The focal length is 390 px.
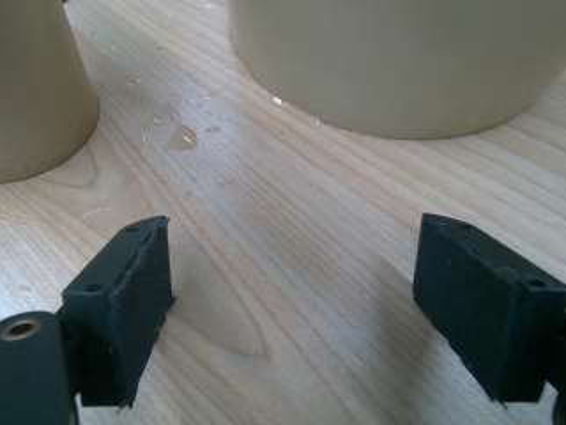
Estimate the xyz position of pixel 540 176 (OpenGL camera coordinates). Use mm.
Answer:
(84, 12, -131)

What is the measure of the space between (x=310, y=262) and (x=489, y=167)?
0.07 m

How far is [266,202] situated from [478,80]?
0.236 ft

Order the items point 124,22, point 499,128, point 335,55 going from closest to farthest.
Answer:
point 335,55
point 499,128
point 124,22

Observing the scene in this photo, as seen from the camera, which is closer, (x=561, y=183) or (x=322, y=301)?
(x=322, y=301)

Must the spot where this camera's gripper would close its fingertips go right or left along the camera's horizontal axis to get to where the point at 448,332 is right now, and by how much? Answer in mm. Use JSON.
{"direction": "right", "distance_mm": 31}

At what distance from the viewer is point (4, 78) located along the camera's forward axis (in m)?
0.10

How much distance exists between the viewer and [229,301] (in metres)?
0.10

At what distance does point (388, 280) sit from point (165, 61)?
0.12 meters

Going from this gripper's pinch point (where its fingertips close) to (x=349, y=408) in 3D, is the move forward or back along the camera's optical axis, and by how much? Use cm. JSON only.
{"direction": "back", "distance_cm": 2.0}

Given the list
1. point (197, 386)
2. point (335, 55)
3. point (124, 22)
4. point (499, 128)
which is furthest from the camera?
point (124, 22)

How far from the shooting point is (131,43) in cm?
15.7

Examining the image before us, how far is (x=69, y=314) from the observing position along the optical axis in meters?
0.06

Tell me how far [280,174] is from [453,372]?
74 mm

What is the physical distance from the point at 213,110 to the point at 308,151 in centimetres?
3.9

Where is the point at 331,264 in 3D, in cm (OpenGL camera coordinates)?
(1.4, -1.5, -11.2)

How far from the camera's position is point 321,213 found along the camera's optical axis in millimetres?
120

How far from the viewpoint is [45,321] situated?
0.191 feet

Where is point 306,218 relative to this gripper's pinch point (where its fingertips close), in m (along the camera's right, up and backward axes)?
(0.005, 0.005, -0.006)

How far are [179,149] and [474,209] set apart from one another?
9.8cm

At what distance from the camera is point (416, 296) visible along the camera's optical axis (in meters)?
0.10

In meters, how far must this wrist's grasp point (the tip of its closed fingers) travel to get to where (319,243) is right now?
0.009

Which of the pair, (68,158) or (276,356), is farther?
(68,158)

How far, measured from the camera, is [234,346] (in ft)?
0.32

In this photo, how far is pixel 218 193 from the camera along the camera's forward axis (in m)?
0.12

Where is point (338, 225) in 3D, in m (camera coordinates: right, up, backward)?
(0.017, -0.004, -0.118)

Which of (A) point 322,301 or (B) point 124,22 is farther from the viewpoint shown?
(B) point 124,22
